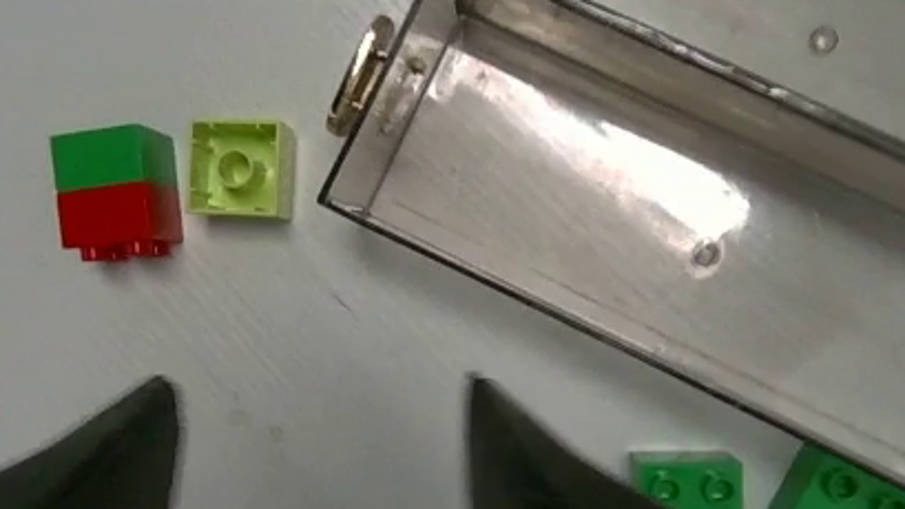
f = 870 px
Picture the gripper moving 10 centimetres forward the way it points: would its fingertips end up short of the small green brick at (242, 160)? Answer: Yep.
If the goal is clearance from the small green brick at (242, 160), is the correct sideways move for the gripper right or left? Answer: right
